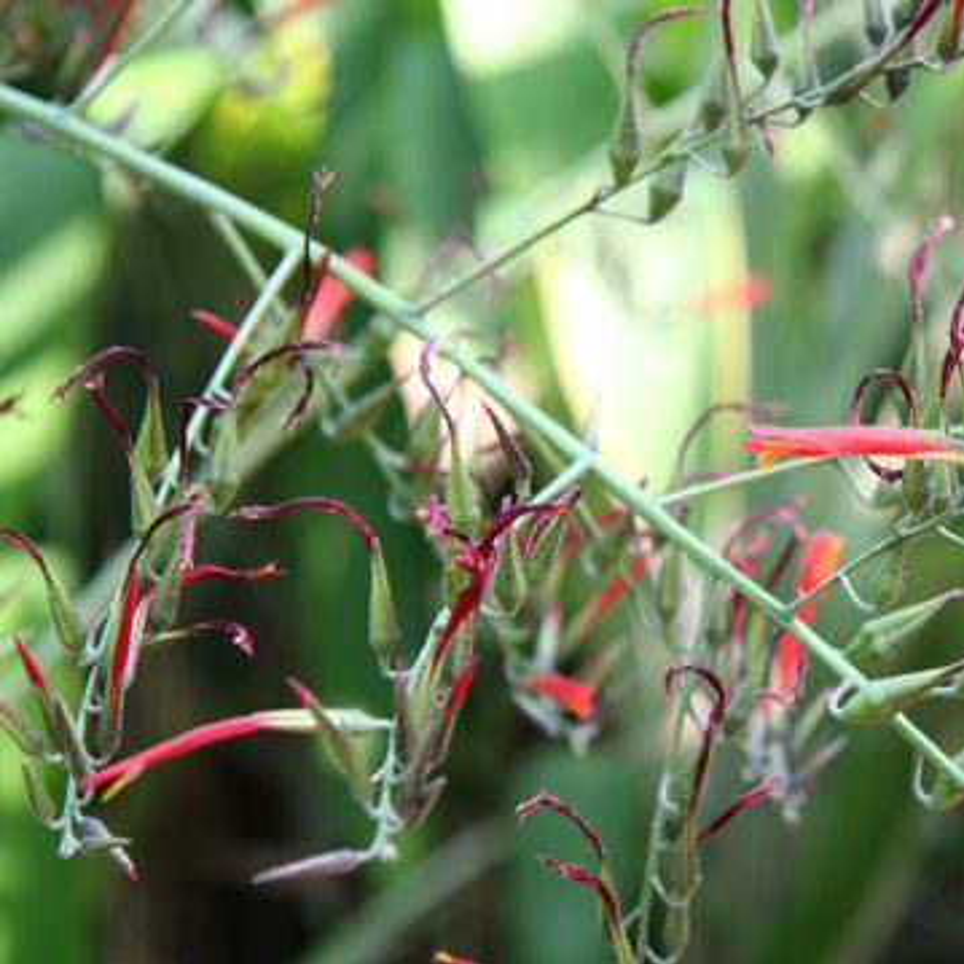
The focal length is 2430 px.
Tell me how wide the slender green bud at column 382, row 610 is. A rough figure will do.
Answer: 3 millimetres
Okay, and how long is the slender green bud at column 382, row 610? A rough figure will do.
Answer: 14 millimetres
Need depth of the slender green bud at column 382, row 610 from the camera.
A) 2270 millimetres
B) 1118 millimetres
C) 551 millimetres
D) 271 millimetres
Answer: D
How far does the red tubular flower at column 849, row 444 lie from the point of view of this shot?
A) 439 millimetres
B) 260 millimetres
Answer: B
